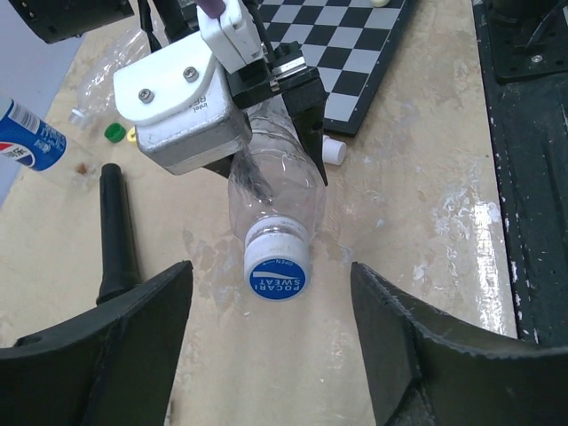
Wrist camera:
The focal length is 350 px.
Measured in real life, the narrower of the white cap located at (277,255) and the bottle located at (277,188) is the white cap.
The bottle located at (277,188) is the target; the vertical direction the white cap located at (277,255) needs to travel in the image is up.
